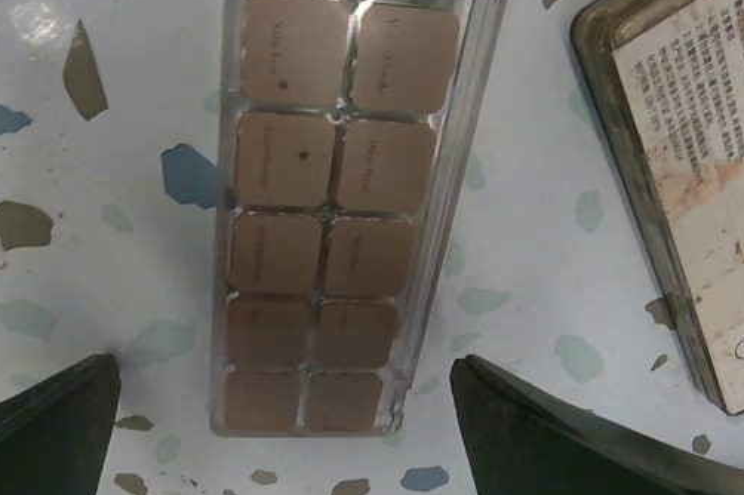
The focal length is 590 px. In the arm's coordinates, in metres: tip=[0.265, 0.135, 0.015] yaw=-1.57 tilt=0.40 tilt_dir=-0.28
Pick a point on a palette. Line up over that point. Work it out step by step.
Palette: pixel (359, 42)
Spot straight below the gripper: (281, 366)
Gap right in the image ≈ 0.013 m
Gap up in the image ≈ 0.077 m
Image right, in the arm's axes = (cos(yaw), sin(yaw)) = (cos(-1.57), sin(-1.57)) = (0.001, -1.000)
Image up, in the arm's axes = (-sin(yaw), cos(yaw)) = (1.000, 0.001)
Move = gap right × image right + gap up × image up = 0.013 × (0.001, -1.000) + 0.077 × (1.000, 0.001) = (0.077, -0.013) m
New position = tip + move = (0.265, 0.135) + (0.077, -0.013) = (0.342, 0.122) m
Distance to move = √(0.077² + (-0.013)²) = 0.078 m
Already lined up (within 0.02 m)? 0.078 ≥ 0.02, so no
